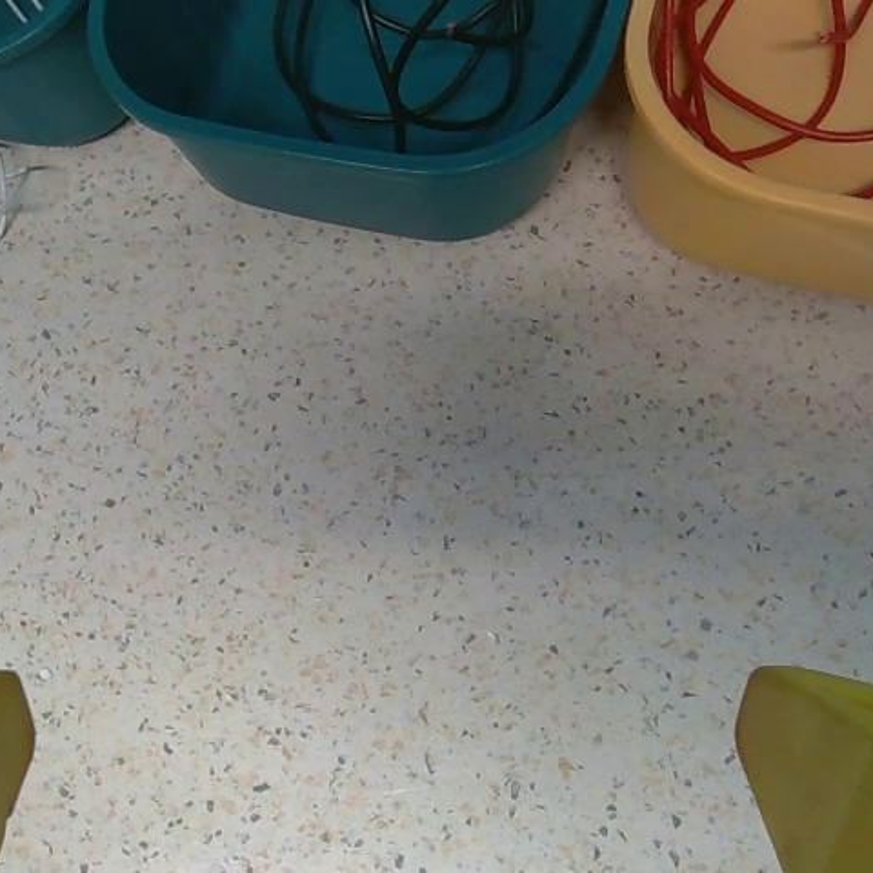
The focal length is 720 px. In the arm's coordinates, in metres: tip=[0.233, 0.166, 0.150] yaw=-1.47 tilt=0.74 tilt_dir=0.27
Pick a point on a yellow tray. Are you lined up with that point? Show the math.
Yellow tray: at (775, 228)
Where the gripper would land if lowered straight down: (449, 667)
Gap right in the picture ≈ 0.096 m
Gap up in the picture ≈ 0.115 m
Picture right, in the arm's axes = (cos(yaw), sin(yaw)) = (cos(-1.47), sin(-1.47)) = (0.101, -0.995)
Picture up, in the arm's axes = (-sin(yaw), cos(yaw)) = (0.995, 0.101)
Move = gap right × picture right + gap up × picture up = 0.096 × (0.101, -0.995) + 0.115 × (0.995, 0.101) = (0.124, -0.084) m
New position = tip + move = (0.233, 0.166) + (0.124, -0.084) = (0.357, 0.082) m
Length of the move = √(0.124² + (-0.084)²) = 0.150 m
Lined up (within 0.02 m)? 0.150 ≥ 0.02, so no
